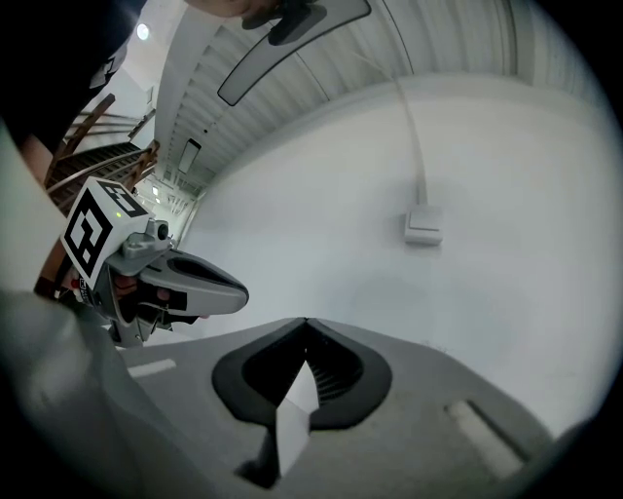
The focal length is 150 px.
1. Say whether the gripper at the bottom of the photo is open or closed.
The gripper looks closed, or nearly so, with a thin white piece showing at its jaws.
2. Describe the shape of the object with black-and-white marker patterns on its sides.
It is shaped like a cube.
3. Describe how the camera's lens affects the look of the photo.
The photo has strong fisheye distortion, with curved lines and dark, rounded corners.
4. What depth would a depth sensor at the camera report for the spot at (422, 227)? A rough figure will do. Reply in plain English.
28 cm.
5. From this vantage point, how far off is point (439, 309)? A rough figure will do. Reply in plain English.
Somewhere near 23 cm.
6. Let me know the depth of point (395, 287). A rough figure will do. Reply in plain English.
Maybe 30 cm.
